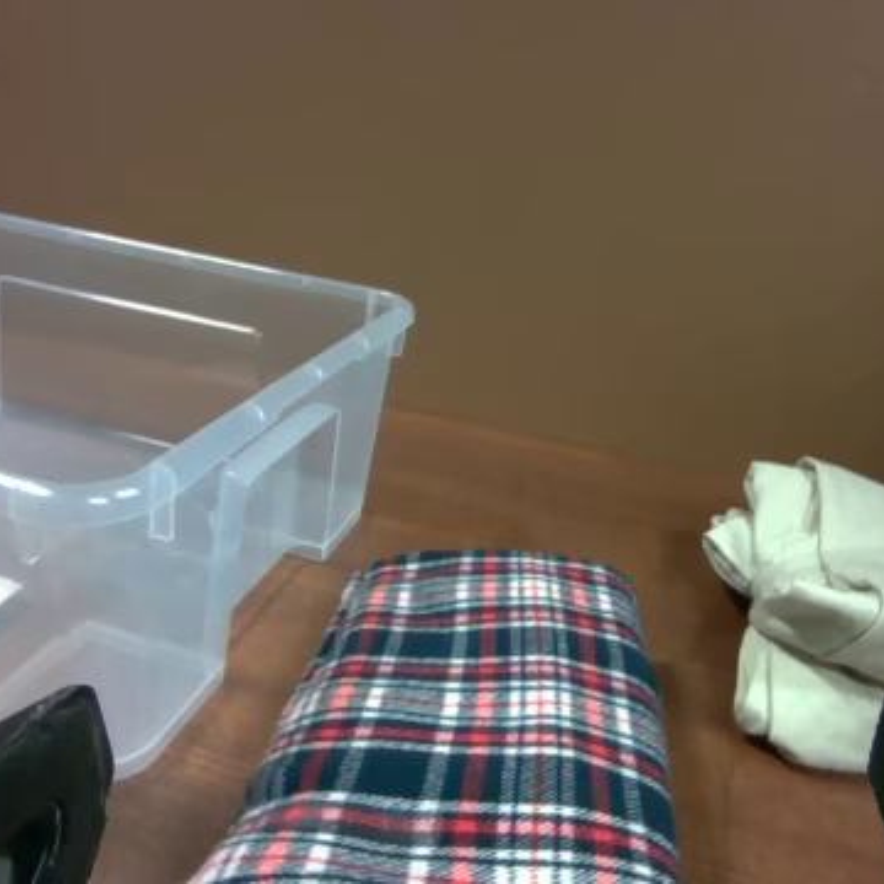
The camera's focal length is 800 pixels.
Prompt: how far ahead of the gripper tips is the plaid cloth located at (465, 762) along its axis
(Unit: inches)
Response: 4.6

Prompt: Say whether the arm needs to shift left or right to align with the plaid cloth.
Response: left

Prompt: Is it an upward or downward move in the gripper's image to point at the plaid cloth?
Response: down

